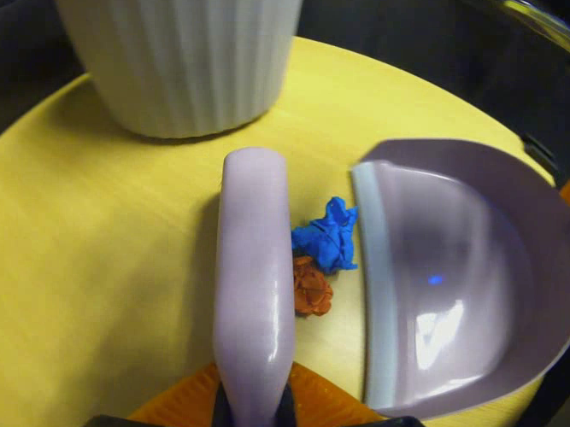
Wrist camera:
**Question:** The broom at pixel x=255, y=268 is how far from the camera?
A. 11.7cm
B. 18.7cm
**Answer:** A. 11.7cm

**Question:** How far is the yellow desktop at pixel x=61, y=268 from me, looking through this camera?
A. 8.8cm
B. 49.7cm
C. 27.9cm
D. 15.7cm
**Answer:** D. 15.7cm

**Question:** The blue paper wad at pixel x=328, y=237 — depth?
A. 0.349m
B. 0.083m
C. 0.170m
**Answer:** C. 0.170m

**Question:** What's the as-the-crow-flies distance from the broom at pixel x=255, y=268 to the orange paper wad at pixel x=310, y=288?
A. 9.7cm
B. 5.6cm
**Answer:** B. 5.6cm

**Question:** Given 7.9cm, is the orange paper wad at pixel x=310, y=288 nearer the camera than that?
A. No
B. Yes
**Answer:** A. No

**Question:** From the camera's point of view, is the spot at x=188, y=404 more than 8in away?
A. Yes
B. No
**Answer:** B. No

